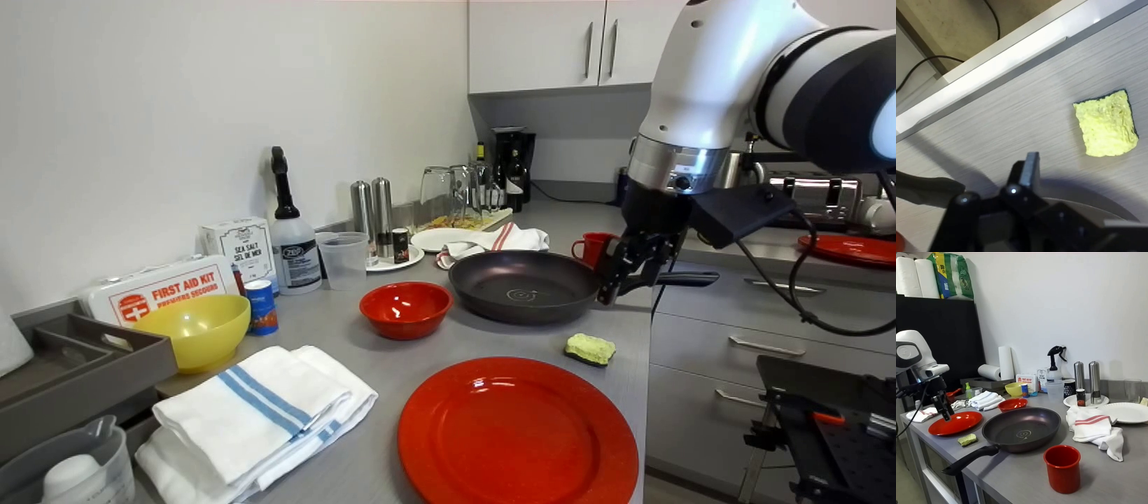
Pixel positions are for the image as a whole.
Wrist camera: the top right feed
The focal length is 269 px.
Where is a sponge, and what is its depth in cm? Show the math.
Position in the image: (1107, 125)
Edge pixels: (1099, 97), (1115, 155)
Apparent size = sqrt((1115 - 1099)^2 + (155 - 97)^2) = 60 px
True size ≈ 6.4 cm
Distance from the camera = focal length * true size / apparent size = 269 * 6.4 / 60 = 28.7 cm
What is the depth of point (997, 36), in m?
1.279
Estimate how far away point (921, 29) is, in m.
1.303
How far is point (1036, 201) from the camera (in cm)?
10.9
